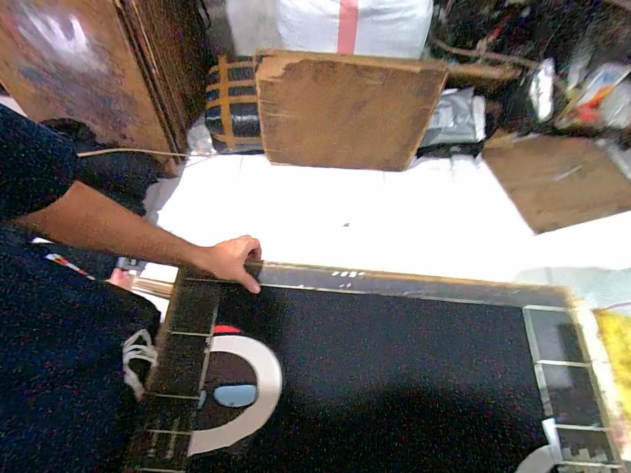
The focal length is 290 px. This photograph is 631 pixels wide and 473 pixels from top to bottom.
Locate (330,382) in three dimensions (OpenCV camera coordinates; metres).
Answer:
(0.026, 0.263, 0.526)

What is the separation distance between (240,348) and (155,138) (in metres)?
1.325

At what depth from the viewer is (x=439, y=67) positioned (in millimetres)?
1145

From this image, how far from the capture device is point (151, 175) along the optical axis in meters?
1.523

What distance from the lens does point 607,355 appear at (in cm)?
55.6

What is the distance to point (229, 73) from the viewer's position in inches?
67.22

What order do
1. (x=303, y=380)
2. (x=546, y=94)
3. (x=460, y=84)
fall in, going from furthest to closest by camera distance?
(x=460, y=84)
(x=546, y=94)
(x=303, y=380)

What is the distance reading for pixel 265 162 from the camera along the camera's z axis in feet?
5.503

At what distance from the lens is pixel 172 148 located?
1.556 meters

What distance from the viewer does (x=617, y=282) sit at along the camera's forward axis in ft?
4.194

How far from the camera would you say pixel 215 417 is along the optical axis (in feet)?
1.581

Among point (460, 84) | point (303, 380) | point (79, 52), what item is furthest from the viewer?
point (460, 84)

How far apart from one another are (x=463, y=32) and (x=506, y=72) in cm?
29.1

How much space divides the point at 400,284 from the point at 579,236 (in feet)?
5.087

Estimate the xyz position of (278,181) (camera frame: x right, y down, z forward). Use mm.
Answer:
(-223, -331, 1762)

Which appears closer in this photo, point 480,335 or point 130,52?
point 480,335

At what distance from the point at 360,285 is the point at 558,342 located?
386 millimetres

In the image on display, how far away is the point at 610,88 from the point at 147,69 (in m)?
2.326

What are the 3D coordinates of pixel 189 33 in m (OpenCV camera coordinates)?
(-0.620, -0.998, 1.435)

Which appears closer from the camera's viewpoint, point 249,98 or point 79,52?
point 79,52

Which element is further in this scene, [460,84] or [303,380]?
[460,84]

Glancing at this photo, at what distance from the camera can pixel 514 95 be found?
144.1cm

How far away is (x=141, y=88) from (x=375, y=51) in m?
1.026
